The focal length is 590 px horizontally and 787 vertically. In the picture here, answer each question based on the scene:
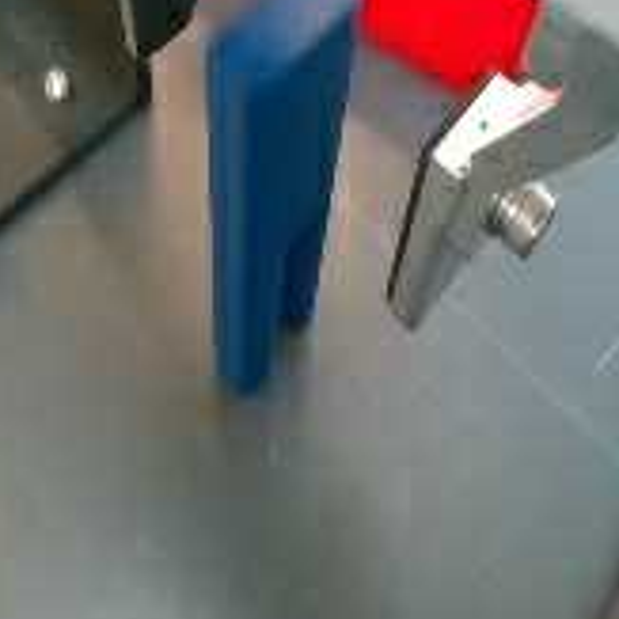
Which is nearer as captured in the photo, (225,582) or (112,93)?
(225,582)

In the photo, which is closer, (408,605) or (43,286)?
(408,605)

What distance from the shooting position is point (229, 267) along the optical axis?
0.149 metres

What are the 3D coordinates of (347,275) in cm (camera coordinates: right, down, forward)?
(1.3, -1.0, 21.8)

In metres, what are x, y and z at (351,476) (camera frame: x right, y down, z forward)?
(0.012, 0.038, 0.187)

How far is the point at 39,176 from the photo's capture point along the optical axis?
0.212m

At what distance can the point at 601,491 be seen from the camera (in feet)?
0.640

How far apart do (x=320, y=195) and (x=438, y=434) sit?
0.242 ft

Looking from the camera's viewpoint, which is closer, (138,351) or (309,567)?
(309,567)

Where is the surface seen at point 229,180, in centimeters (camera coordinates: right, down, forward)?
(-1.8, -2.1, 12.8)

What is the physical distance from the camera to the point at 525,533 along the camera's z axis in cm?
18.7

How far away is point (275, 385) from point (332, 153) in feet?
0.223

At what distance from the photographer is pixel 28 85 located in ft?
0.758

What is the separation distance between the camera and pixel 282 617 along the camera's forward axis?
169 millimetres

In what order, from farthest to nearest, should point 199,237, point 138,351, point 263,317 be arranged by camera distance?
point 199,237 > point 138,351 > point 263,317

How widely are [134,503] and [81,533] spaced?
0.054ft

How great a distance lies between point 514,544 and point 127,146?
0.571 ft

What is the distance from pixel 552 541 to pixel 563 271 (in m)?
0.078

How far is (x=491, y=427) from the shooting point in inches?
7.87

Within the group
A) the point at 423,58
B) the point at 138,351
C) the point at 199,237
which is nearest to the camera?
the point at 138,351

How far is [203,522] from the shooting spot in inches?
6.94

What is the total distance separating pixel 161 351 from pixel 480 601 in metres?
0.112

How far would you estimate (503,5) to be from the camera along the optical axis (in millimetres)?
228
